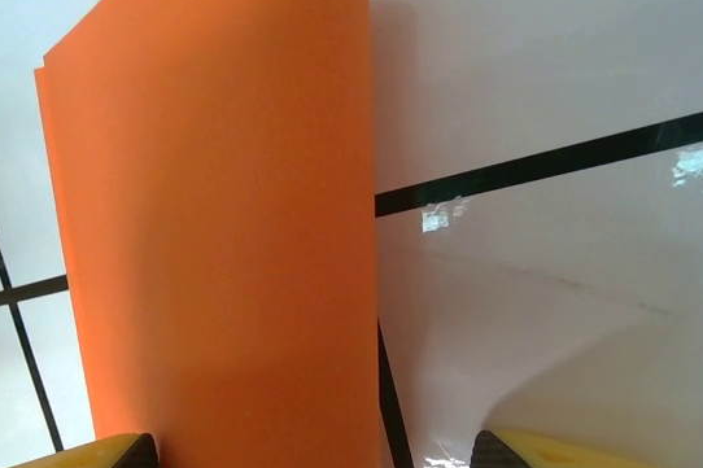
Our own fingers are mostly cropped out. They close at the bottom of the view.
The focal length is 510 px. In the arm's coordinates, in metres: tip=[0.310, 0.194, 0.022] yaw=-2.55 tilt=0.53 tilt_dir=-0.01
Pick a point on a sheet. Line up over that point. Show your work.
Sheet: at (214, 211)
Going straight down, the gripper lands at: (328, 442)
Offset right in the image ≈ -0.020 m
Offset up in the image ≈ 0.044 m
Image right, in the arm's axes = (cos(yaw), sin(yaw)) = (cos(-2.55), sin(-2.55)) = (-0.830, -0.558)
Image up, in the arm's axes = (-sin(yaw), cos(yaw)) = (0.558, -0.830)
Move = offset right * image right + offset up * image up = -0.020 * (-0.830, -0.558) + 0.044 * (0.558, -0.830) = (0.041, -0.025) m
Target = tip + move = (0.310, 0.194) + (0.041, -0.025) = (0.351, 0.169) m
Length of the move = sqrt(0.041^2 + (-0.025)^2) = 0.048 m
Lined up before the move (within 0.02 m)? 0.048 >= 0.02, so no
